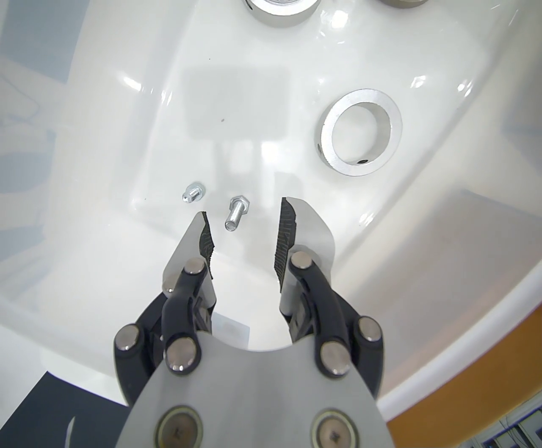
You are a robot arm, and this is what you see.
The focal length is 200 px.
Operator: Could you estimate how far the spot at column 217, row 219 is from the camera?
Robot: Maybe 16.1 centimetres.
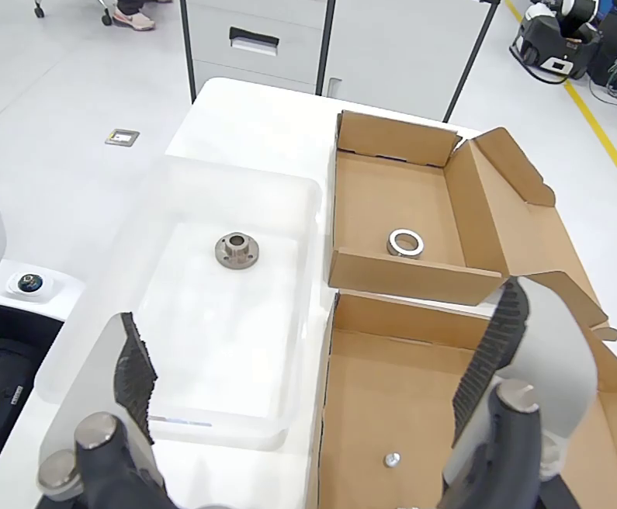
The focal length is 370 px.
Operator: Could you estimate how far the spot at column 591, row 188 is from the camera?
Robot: Maybe 207.2 centimetres.
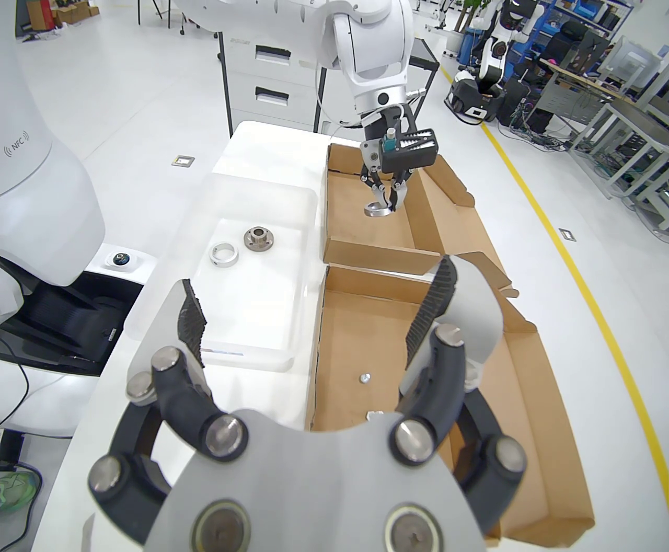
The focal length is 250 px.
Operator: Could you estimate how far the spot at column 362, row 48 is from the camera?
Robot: Maybe 31.4 centimetres.
